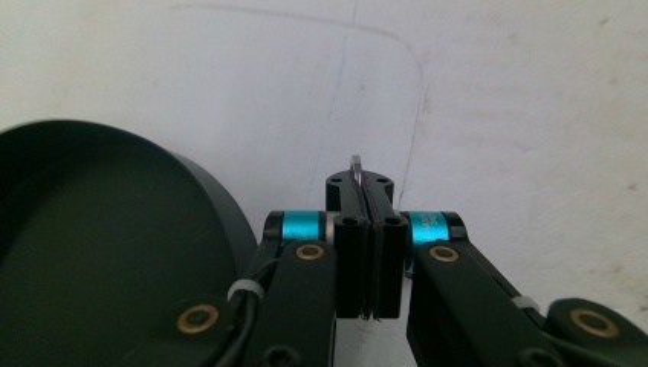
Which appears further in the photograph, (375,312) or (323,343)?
(375,312)

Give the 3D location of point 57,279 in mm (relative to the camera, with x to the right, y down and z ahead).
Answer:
(-118, 43, 146)

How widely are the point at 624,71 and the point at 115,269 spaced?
0.736 ft

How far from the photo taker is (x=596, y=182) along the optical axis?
0.401 ft

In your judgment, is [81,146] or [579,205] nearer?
[579,205]

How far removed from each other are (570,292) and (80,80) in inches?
9.25

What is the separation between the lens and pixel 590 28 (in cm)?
13.4

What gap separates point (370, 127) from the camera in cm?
13.9

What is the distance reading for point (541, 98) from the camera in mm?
131

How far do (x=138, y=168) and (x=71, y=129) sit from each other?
0.096ft

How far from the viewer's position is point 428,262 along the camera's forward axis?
6.9cm

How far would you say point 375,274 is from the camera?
0.080 meters

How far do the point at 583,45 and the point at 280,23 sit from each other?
0.129 meters

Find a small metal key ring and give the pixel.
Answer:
(355,164)

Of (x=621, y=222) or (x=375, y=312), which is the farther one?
(x=621, y=222)

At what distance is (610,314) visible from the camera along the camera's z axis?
0.054 meters

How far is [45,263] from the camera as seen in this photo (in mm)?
148

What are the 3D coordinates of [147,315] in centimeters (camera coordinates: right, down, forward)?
(-7.3, 5.6, 13.7)
